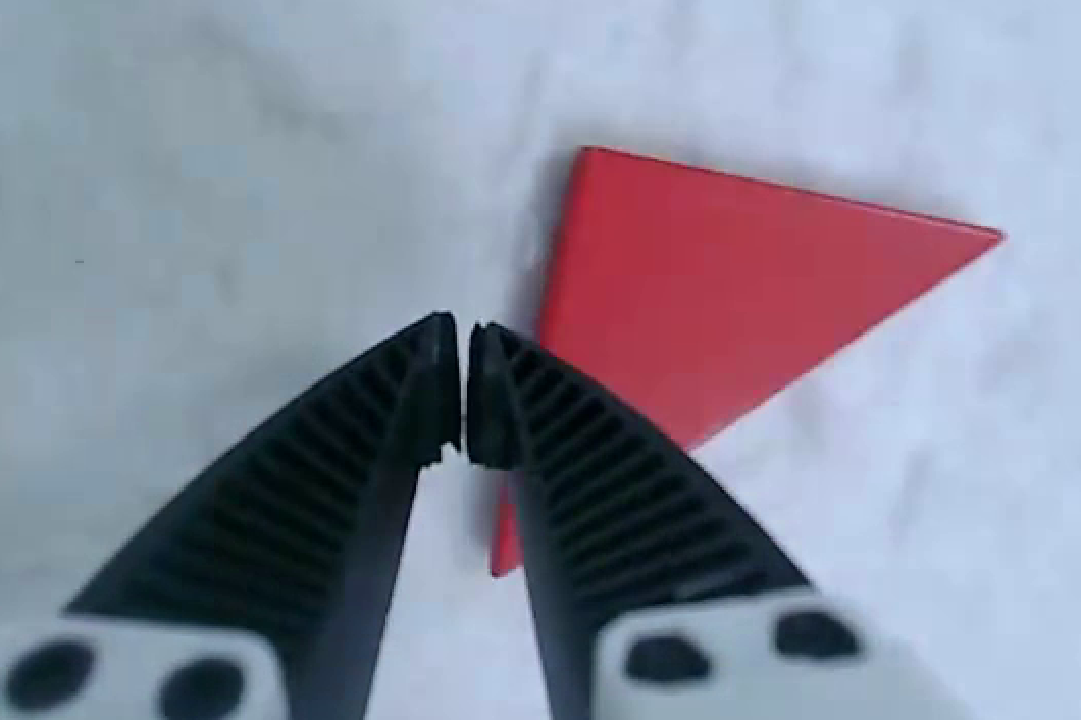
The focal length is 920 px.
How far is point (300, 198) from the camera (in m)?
0.145
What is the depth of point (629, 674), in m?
0.071
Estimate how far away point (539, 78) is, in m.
0.147
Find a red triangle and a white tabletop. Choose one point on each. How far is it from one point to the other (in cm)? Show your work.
Red triangle: pixel (712, 304), depth ≈ 14.8 cm
White tabletop: pixel (164, 1), depth ≈ 14.4 cm
Gap in the image plane ≈ 9.9 cm
Depth gap = 14.8 - 14.4 = 0.4 cm
Straight-line distance = sqrt(gap in the image plane^2 + depth gap^2) = sqrt(9.9^2 + 0.4^2) = 9.9 cm
